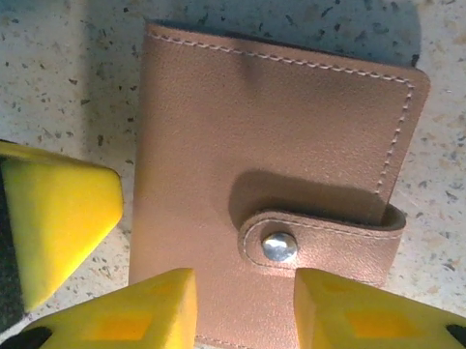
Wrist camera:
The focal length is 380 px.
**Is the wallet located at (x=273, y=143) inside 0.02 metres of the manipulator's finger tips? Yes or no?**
no

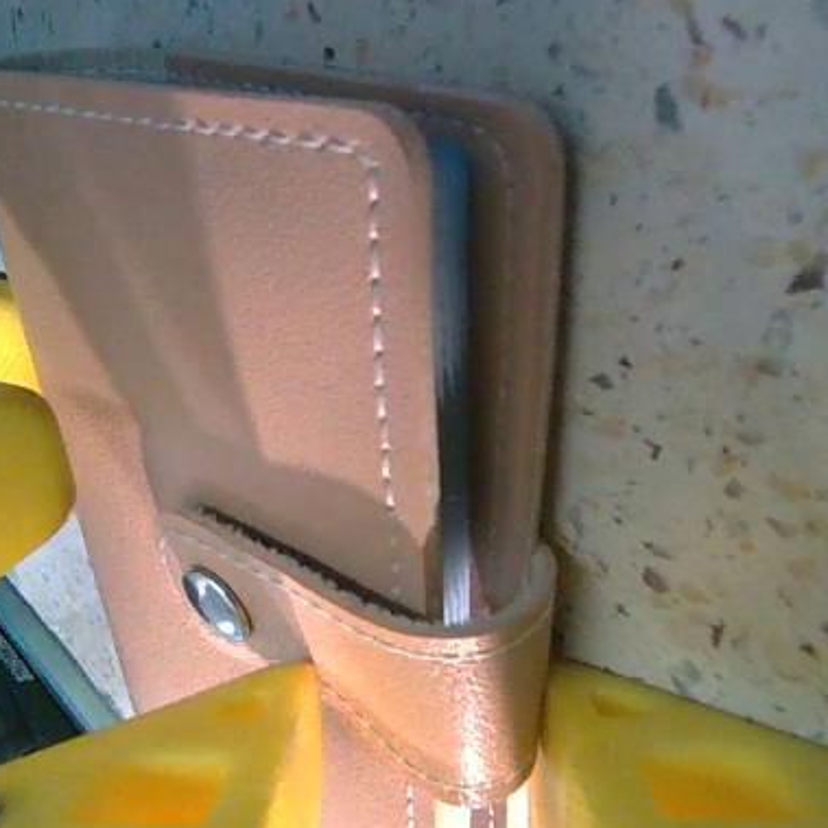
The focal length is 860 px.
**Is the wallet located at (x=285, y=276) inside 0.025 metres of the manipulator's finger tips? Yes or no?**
no

